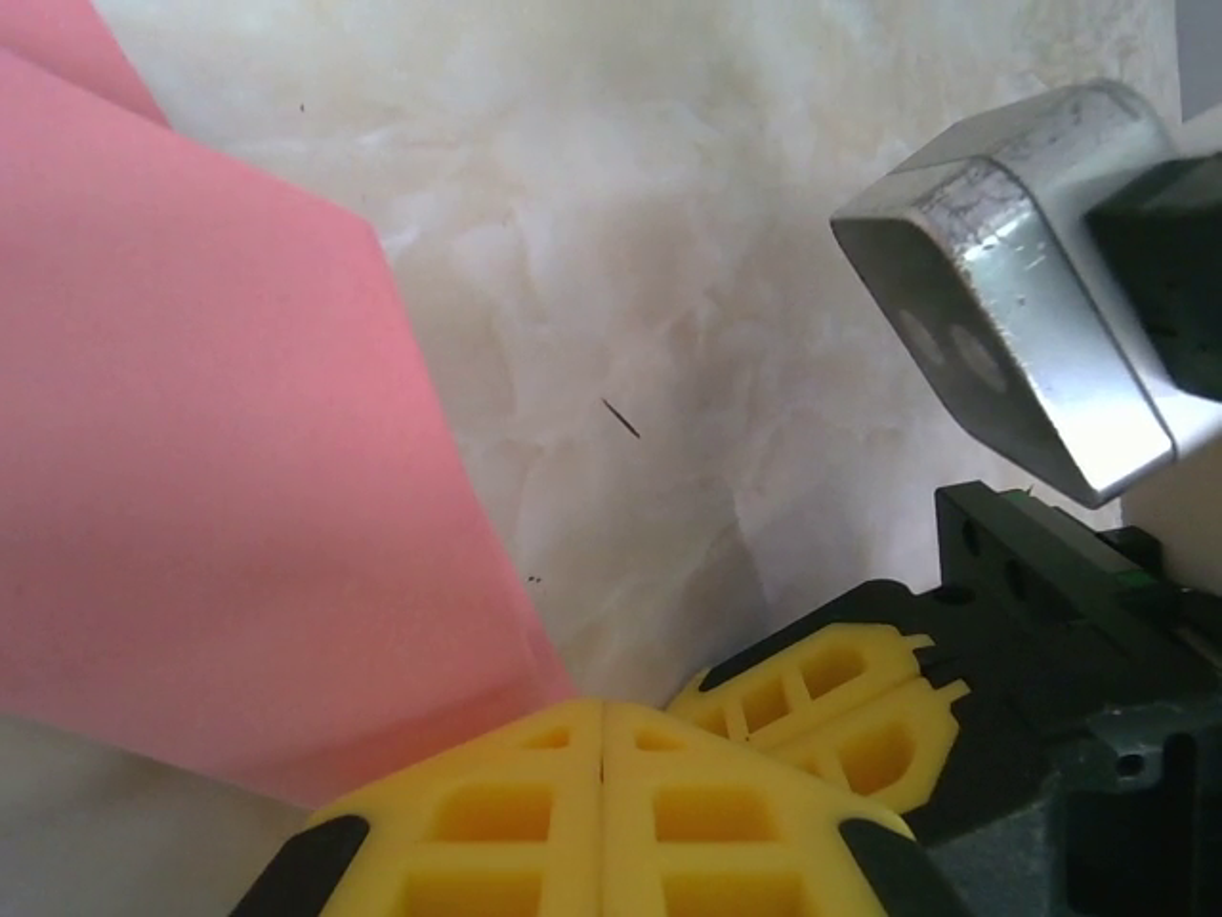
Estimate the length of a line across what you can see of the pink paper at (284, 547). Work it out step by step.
Actual span: about 7.2 cm
Edges: (284, 184), (284, 797)
Span in the image = 797 - 184 = 613 px
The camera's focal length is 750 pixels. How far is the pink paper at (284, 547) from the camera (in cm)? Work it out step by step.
Distance from the camera = focal length * actual span / span in the image = 750 * 7.2 / 613 = 8.8 cm
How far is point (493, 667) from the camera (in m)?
0.108
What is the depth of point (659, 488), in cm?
13.0
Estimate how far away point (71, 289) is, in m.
0.073
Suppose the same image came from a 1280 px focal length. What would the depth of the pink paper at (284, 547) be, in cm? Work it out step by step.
Distance from the camera = focal length * actual span / span in the image = 1280 * 7.2 / 613 = 15.0 cm
